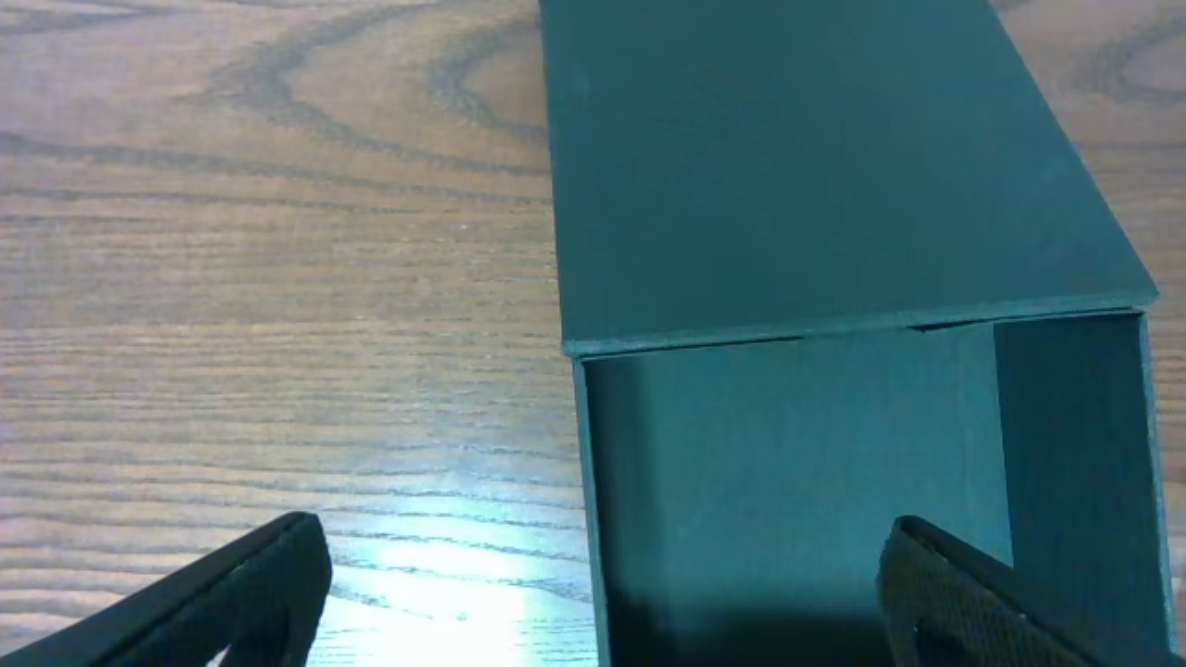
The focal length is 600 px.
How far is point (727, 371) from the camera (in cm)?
27.7
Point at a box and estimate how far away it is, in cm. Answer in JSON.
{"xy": [858, 286], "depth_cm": 20.3}
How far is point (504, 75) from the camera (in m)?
0.279
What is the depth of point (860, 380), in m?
0.278
